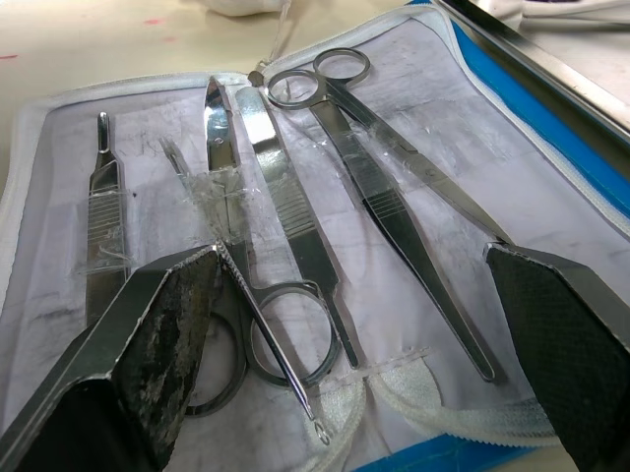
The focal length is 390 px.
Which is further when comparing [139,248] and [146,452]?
[139,248]

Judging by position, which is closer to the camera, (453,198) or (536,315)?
(536,315)

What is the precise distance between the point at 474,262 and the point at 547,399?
4.0 cm

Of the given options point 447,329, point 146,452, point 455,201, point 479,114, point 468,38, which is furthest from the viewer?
point 468,38

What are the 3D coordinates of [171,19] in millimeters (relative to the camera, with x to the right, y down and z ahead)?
(-86, -128, 228)

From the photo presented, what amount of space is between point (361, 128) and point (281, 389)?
9.6cm

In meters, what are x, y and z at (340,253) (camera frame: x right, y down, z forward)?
(0.007, 0.006, 0.111)

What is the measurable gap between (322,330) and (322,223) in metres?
0.034

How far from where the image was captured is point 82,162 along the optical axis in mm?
143

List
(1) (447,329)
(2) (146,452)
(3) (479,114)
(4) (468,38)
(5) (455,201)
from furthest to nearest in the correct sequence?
(4) (468,38), (3) (479,114), (5) (455,201), (1) (447,329), (2) (146,452)

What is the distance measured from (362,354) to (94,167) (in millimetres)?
117

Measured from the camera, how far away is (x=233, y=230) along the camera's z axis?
118 mm

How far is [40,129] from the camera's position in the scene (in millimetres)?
157

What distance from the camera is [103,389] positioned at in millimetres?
54

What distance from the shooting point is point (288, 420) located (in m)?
0.085

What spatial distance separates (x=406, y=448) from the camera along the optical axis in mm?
81

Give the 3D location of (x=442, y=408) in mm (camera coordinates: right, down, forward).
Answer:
(28, 38, 84)

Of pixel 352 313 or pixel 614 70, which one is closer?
pixel 352 313

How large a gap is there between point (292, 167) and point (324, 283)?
0.047 metres

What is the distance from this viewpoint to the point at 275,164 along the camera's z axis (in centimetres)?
13.5

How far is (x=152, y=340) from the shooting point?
0.210 ft

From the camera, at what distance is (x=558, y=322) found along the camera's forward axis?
7.0 cm
